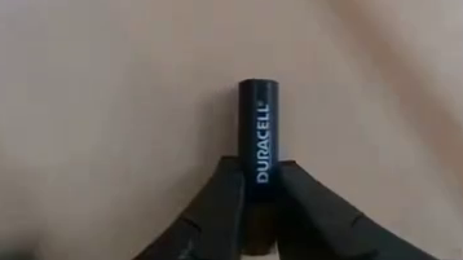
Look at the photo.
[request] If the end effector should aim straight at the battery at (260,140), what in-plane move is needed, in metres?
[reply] Left by 0.002 m, up by 0.018 m.
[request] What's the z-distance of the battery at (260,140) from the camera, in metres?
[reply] About 0.090 m.
